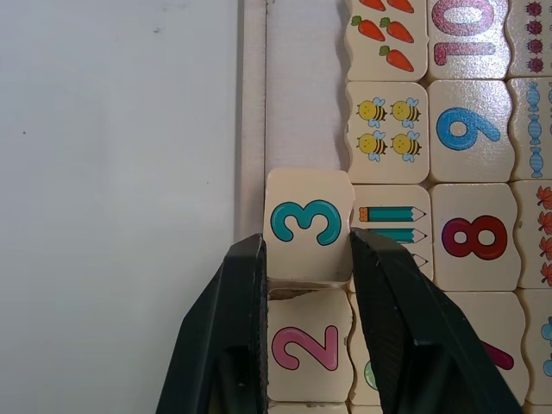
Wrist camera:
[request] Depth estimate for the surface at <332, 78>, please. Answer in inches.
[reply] 4.7 in
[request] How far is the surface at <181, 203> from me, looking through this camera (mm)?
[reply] 120 mm
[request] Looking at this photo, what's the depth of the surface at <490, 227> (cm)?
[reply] 11.1 cm
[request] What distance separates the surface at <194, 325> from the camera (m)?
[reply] 0.066 m
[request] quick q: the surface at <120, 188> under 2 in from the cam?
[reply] No
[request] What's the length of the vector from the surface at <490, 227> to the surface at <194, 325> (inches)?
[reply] 3.9 in
